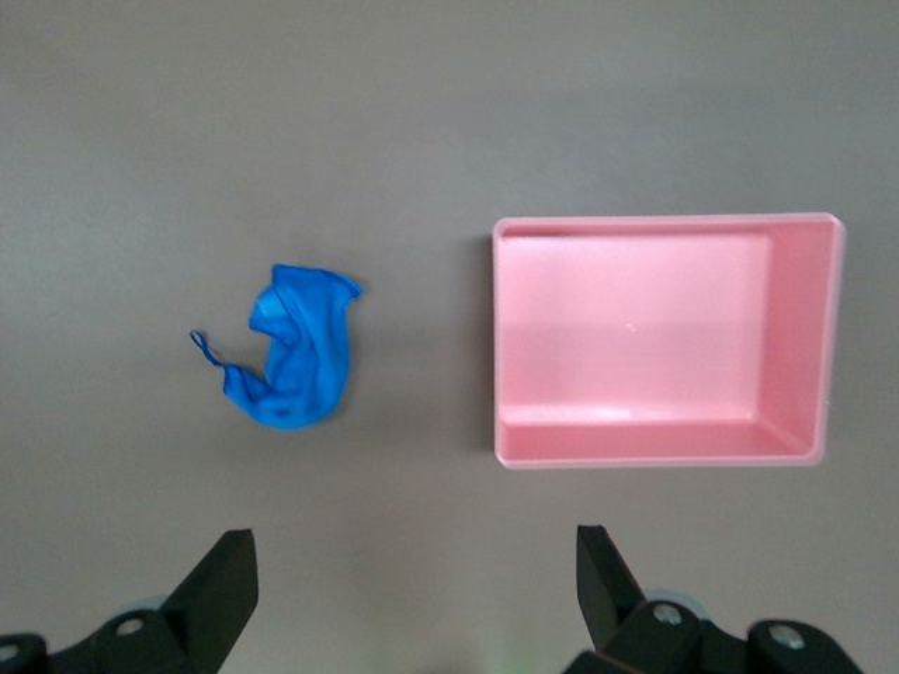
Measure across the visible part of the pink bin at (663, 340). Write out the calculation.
Physical size ≈ 33.0 cm
Opposite edges: (496, 342), (832, 338)
Size in the image = √((832 − 496)² + (342 − 338)²) = 336 px
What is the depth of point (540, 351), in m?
0.616
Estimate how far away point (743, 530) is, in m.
0.652
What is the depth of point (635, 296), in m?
0.604
